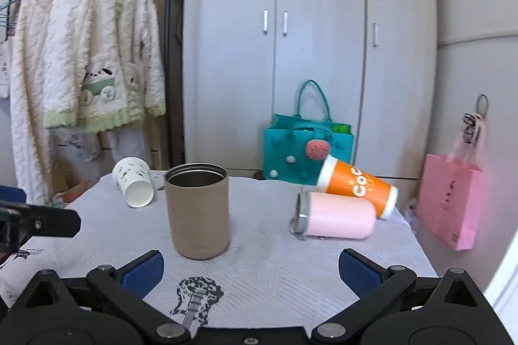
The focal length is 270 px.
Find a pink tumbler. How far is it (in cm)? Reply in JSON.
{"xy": [324, 215], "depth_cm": 35.6}
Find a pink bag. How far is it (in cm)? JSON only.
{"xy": [450, 197], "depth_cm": 74.0}
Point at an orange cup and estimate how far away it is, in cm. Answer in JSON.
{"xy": [338, 177], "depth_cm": 42.9}
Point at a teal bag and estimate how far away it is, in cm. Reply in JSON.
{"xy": [286, 139], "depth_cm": 85.6}
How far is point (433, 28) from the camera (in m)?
0.80
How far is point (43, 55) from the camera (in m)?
0.67
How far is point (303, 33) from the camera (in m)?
0.88
